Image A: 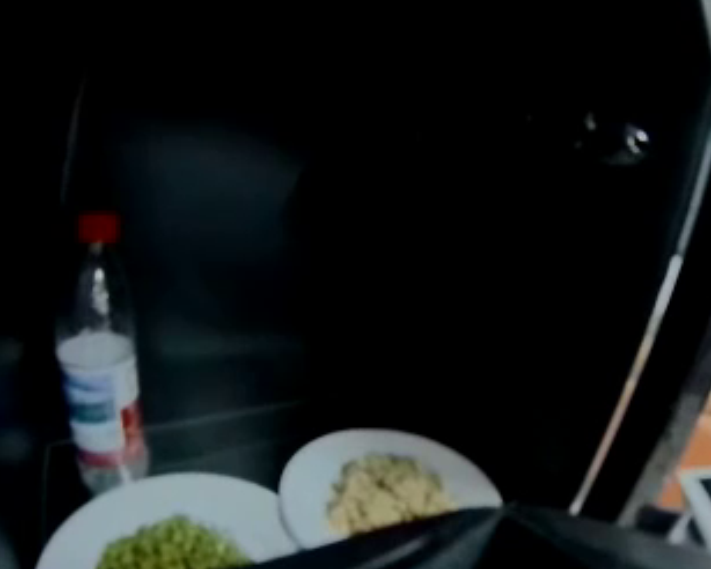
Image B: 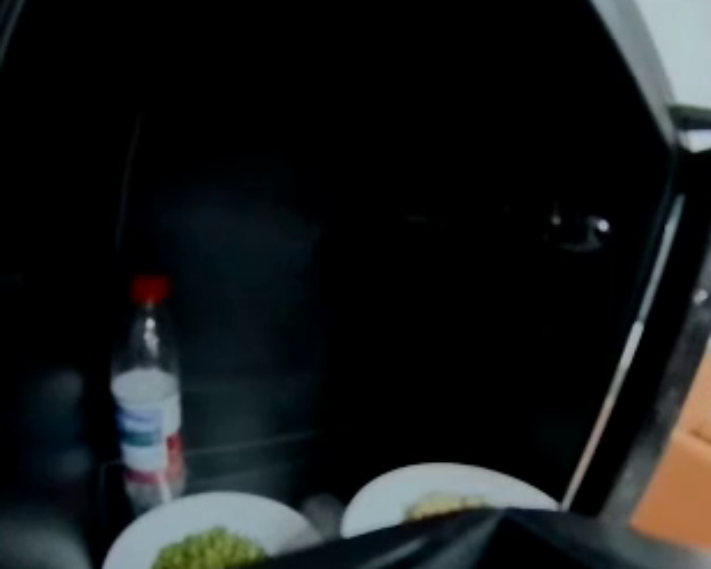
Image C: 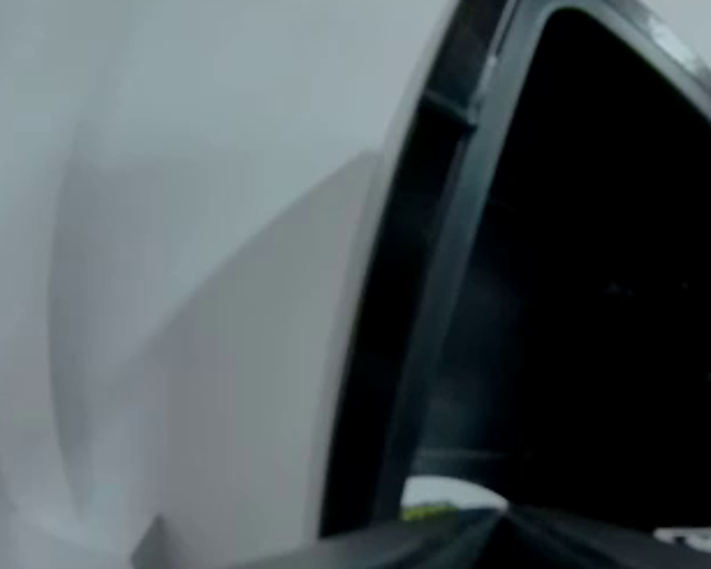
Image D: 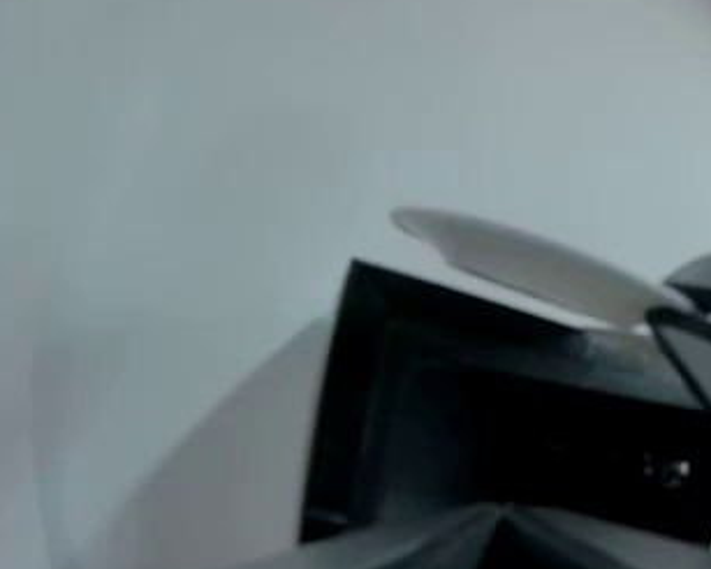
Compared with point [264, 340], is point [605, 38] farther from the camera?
Yep.

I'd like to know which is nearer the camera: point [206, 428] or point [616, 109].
Point [206, 428].

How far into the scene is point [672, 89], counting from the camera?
0.57 m.

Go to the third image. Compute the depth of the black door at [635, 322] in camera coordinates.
0.32 m.

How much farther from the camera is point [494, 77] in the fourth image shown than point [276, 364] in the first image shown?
0.12 m.

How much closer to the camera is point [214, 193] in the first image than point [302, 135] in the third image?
0.15 m.

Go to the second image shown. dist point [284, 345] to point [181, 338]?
0.11 m.

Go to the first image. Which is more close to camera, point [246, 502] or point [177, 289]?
Point [246, 502].

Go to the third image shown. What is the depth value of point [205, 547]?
0.53 m.

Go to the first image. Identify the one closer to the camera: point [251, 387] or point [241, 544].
Point [241, 544].

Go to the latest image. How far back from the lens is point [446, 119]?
0.51 m.

